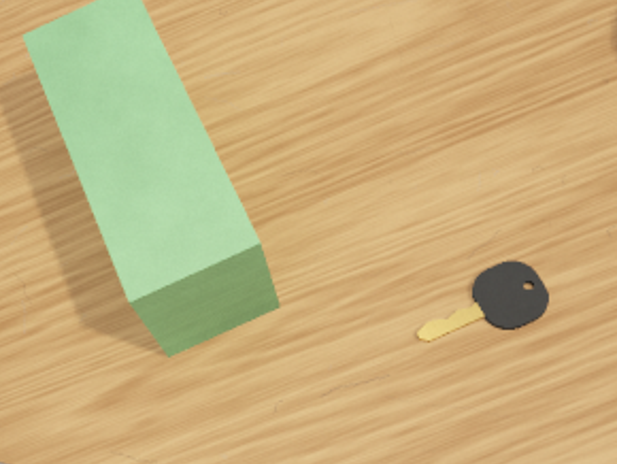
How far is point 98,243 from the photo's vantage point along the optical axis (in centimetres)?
43.1

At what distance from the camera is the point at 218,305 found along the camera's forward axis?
38.0cm

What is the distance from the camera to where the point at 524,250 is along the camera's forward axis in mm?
414

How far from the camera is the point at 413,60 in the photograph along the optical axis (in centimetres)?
45.8

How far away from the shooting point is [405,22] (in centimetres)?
46.7

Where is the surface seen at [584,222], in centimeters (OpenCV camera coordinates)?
(11.4, -0.4, 41.7)

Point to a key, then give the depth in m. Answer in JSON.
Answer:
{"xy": [496, 301], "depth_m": 0.401}

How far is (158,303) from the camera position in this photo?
13.93 inches

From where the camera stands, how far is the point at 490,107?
1.456 ft

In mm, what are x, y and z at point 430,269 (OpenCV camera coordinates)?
(51, 16, 413)

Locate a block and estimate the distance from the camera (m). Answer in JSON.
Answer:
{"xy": [152, 173], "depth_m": 0.364}

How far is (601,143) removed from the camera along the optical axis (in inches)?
16.99
